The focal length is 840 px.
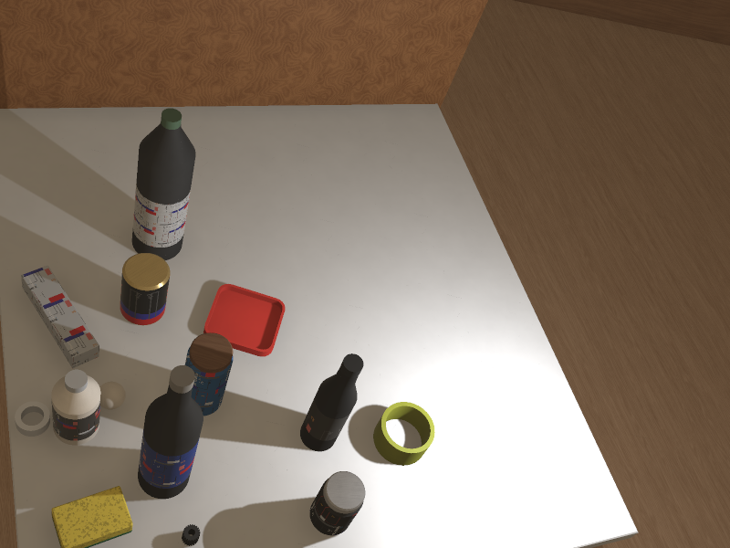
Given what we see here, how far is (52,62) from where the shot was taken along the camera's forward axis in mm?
1550

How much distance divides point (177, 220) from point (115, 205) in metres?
0.184

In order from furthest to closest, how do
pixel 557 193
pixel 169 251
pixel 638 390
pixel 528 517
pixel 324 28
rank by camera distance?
pixel 557 193 > pixel 638 390 > pixel 324 28 > pixel 169 251 > pixel 528 517

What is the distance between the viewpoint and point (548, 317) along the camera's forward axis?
247.4cm

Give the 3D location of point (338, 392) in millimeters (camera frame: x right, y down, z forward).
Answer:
(-38, 172, 1229)

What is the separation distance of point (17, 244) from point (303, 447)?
59.7 centimetres

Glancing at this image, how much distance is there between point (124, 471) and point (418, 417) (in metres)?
0.474

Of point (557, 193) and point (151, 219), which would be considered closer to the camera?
point (151, 219)

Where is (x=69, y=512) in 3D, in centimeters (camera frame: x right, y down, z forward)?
(-40.9, 33.0, 117.0)

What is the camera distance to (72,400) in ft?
3.854

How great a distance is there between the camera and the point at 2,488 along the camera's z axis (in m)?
1.787

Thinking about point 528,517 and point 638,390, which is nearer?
point 528,517

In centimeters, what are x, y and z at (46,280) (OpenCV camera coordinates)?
(-51.6, 1.1, 136.8)

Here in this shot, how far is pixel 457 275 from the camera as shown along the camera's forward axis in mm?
1656

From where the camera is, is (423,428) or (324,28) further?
(324,28)

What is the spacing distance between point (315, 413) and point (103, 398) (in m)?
0.320

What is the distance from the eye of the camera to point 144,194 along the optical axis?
1.365 meters

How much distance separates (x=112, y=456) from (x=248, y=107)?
821 millimetres

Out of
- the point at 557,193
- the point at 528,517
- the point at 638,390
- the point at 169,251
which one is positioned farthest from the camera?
the point at 557,193

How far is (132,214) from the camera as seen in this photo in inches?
60.50

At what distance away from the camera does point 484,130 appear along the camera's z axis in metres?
2.903

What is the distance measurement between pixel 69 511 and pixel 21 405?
0.606ft

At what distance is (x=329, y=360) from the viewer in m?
1.463
